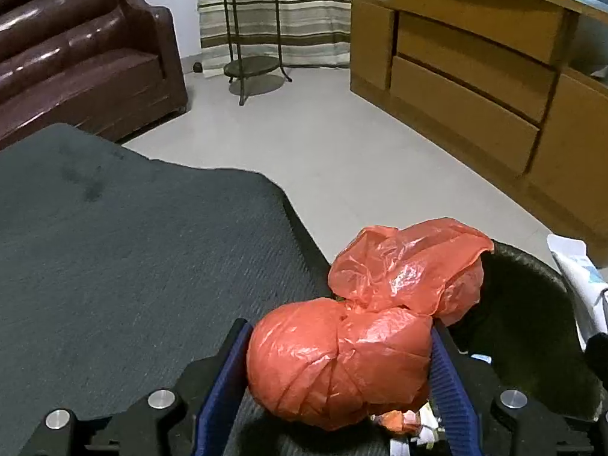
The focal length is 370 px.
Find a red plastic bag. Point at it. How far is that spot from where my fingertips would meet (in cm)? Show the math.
Where the fingertips would meet: pixel (340, 333), depth ≈ 13.1 cm
Red plastic bag: pixel (427, 269), depth ≈ 11.7 cm
Ahead = object depth - fingertip depth = 11.7 - 13.1 = -1.4 cm
Right of the fingertips ≈ 2.8 cm
Down from the fingertips ≈ -2.4 cm
Distance = √(ahead² + right² + down²) = √((-1.4)² + 2.8² + (-2.4)²) = 3.9 cm
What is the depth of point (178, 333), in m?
0.15
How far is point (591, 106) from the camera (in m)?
0.74
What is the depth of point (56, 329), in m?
0.15
